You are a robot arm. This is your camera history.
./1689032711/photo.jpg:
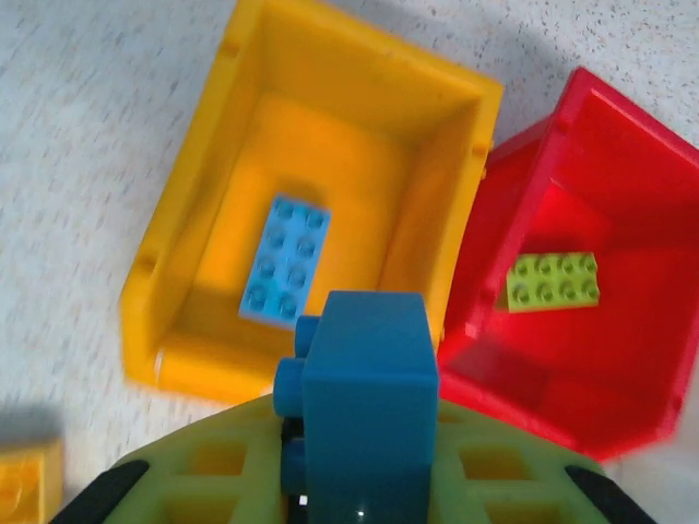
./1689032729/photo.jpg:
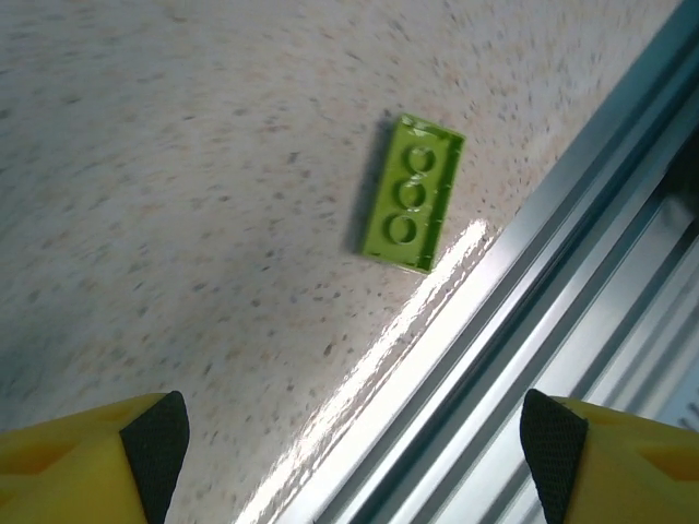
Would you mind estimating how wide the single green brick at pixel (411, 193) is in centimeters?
A gripper closing on the single green brick at pixel (411, 193) needs an opening of about 3.2 cm.

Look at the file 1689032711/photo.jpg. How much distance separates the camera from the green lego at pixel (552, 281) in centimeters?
The distance from the camera to the green lego at pixel (552, 281) is 25.3 cm.

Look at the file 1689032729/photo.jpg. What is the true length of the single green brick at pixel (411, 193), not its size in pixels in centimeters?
At full length, the single green brick at pixel (411, 193) measures close to 6.3 cm.

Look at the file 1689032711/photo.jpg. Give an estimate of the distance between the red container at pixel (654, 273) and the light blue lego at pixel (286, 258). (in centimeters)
The distance from the red container at pixel (654, 273) to the light blue lego at pixel (286, 258) is 20.8 cm.

